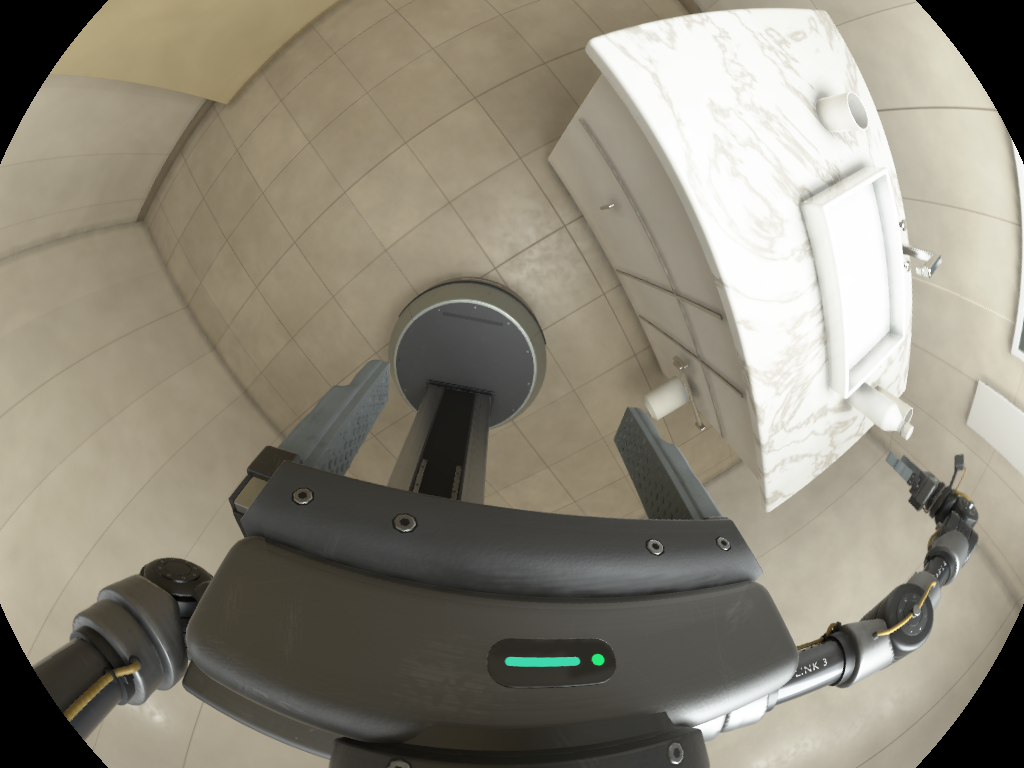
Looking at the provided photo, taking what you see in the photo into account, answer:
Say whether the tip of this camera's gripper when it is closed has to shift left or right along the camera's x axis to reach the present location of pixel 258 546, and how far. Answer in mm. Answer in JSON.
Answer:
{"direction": "left", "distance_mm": 40}

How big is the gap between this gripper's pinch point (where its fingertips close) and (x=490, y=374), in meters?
0.940

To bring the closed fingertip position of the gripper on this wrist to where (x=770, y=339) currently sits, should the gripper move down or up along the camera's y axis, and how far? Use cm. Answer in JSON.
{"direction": "up", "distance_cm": 8.5}

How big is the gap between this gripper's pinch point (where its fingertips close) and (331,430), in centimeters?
8.1

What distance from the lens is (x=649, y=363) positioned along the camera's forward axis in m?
1.359

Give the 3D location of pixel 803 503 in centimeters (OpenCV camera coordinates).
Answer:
(147.4, 60.4, 116.9)

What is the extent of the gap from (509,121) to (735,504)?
2064 millimetres

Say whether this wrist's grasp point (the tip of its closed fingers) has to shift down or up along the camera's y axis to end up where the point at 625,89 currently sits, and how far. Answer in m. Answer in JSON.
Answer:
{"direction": "up", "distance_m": 0.395}

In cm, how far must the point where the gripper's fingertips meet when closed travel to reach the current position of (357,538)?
10.8

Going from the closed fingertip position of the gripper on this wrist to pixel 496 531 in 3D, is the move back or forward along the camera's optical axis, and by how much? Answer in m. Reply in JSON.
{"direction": "back", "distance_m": 0.094}

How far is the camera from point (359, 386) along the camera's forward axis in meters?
0.117

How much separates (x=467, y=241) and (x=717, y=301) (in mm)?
892

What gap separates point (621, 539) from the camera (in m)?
0.061

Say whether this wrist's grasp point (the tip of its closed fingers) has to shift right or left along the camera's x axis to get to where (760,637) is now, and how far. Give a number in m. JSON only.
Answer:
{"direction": "right", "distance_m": 0.049}

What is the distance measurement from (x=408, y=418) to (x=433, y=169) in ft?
3.410

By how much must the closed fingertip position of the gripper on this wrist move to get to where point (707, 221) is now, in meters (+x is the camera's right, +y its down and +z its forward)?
(0.274, -0.235, 0.223)

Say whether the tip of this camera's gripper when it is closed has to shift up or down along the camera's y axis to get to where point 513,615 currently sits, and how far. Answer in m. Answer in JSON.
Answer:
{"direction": "down", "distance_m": 0.026}

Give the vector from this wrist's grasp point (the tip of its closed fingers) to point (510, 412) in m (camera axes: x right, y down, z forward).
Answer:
(-0.004, 0.089, 1.001)

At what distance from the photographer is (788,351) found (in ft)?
1.512

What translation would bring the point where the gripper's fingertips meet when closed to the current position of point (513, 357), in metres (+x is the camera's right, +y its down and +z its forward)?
(0.006, -0.093, 0.913)
